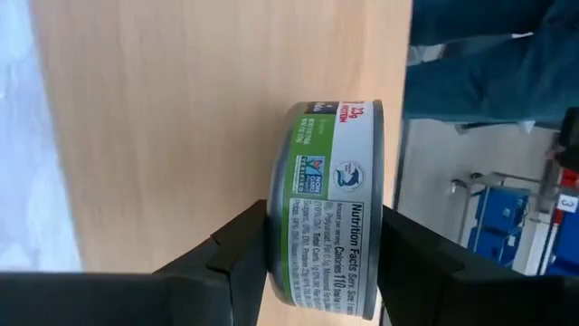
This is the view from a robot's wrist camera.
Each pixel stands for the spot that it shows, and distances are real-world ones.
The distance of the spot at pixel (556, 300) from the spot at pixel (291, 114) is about 7.8 centimeters.
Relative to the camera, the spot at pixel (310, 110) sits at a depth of 9.8 centimeters.
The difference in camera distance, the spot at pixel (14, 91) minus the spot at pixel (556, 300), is 4.4 centimeters.
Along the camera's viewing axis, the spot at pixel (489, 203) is 267.1 centimeters out.
